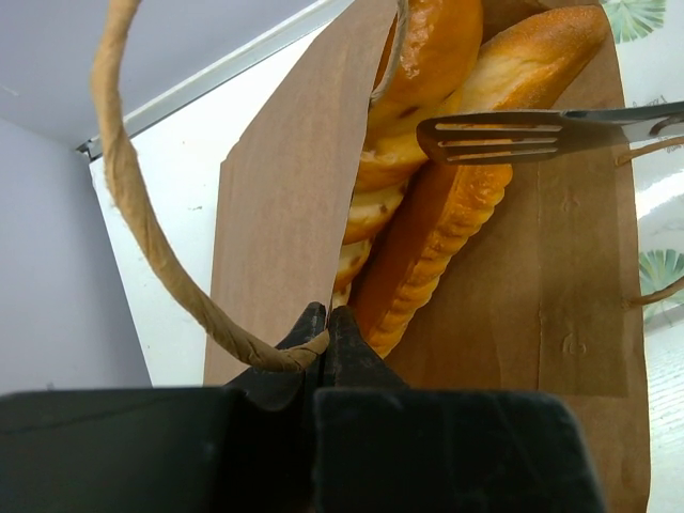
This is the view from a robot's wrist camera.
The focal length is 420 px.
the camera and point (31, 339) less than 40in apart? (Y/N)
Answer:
Y
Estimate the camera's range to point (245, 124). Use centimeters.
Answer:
48.4
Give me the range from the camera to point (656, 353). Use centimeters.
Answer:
35.2
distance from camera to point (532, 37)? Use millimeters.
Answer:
205
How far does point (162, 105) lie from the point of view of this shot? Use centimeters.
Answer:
53.7
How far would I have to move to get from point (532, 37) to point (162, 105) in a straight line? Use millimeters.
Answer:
476
